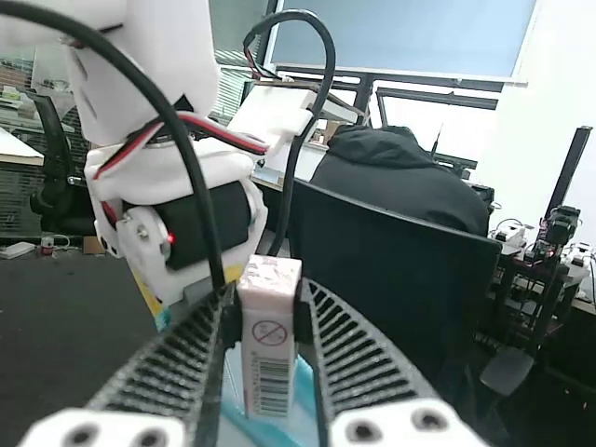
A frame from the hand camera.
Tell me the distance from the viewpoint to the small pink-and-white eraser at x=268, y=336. 130mm
